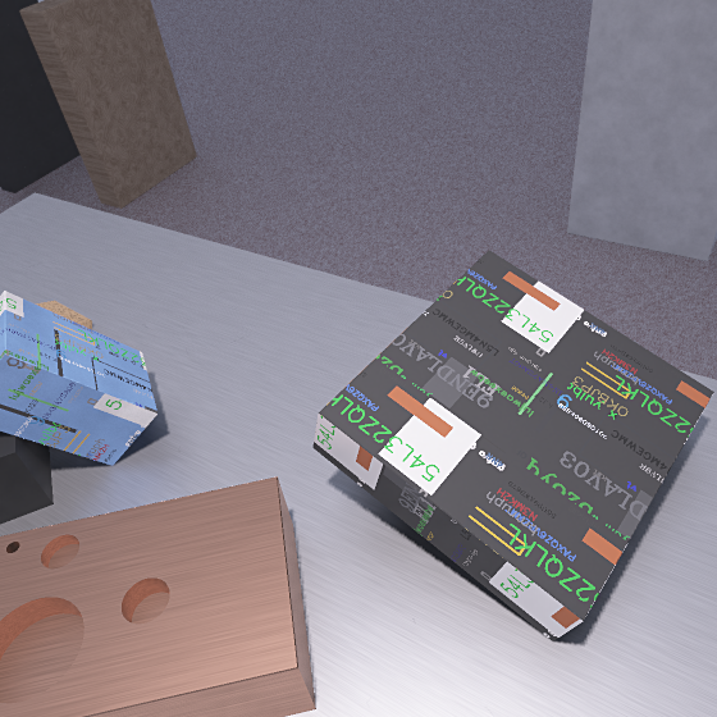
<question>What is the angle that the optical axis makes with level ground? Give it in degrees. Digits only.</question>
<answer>43</answer>
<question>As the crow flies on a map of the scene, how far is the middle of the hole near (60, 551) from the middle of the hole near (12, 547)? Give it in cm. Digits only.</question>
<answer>2.6</answer>
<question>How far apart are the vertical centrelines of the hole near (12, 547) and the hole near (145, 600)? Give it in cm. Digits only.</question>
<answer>8.3</answer>
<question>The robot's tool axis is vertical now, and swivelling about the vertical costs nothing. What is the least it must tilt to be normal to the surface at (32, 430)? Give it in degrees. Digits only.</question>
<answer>90</answer>
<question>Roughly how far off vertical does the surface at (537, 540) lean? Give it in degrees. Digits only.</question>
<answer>72</answer>
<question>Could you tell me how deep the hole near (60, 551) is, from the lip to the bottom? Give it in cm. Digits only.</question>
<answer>0.9</answer>
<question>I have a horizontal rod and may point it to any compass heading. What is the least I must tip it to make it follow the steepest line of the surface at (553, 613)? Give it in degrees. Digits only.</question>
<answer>90</answer>
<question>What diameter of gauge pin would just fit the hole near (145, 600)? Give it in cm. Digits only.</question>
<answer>2.2</answer>
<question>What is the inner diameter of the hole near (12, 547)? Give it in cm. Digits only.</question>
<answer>0.7</answer>
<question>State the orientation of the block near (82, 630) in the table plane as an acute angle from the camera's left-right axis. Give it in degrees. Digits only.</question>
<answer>10</answer>
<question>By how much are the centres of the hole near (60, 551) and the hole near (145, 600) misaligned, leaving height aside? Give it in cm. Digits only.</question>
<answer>5.8</answer>
